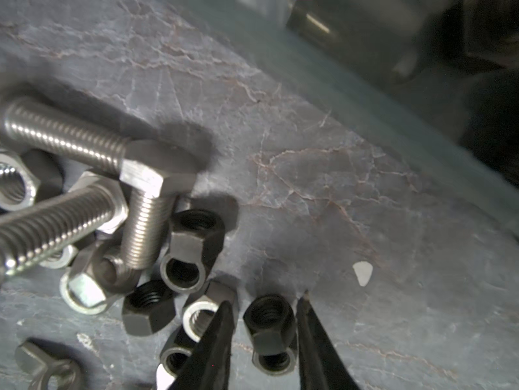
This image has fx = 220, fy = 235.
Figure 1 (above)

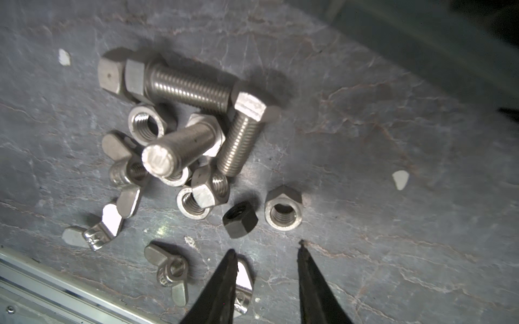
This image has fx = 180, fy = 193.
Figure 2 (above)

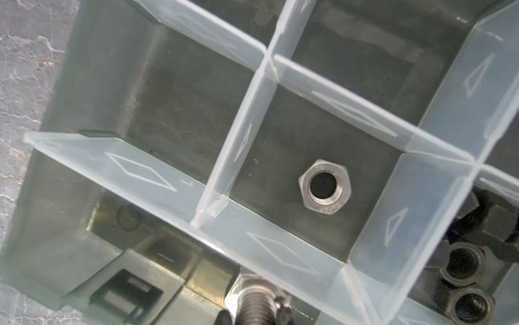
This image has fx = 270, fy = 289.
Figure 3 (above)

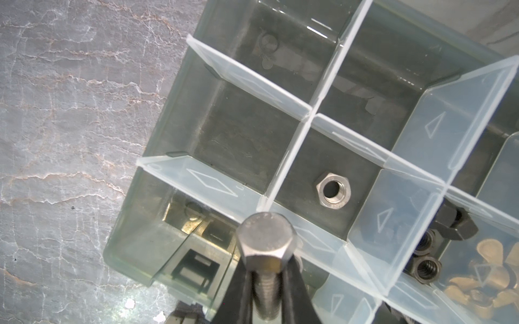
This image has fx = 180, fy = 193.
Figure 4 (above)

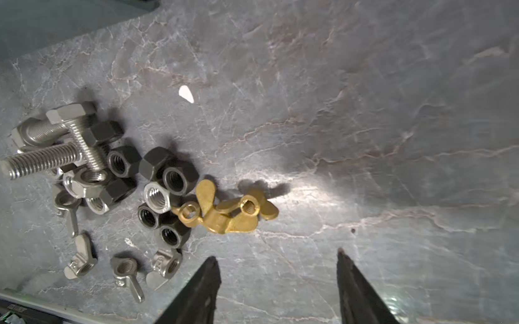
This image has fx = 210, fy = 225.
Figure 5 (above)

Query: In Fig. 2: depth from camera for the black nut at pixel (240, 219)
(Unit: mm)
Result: roughly 112 millimetres
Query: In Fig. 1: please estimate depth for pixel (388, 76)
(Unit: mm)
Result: roughly 77 millimetres
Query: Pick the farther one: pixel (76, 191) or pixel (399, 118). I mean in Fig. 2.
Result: pixel (76, 191)
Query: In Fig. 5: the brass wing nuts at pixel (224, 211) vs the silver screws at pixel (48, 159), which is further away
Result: the silver screws
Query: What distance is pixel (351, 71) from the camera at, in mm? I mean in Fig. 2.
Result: roughly 97 millimetres
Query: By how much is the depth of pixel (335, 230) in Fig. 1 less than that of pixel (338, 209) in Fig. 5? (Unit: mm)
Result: 30 millimetres
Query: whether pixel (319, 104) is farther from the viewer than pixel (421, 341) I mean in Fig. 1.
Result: no
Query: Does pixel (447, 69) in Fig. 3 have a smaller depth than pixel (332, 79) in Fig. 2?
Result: no
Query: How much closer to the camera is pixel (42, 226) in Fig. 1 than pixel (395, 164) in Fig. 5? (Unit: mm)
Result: 40 millimetres
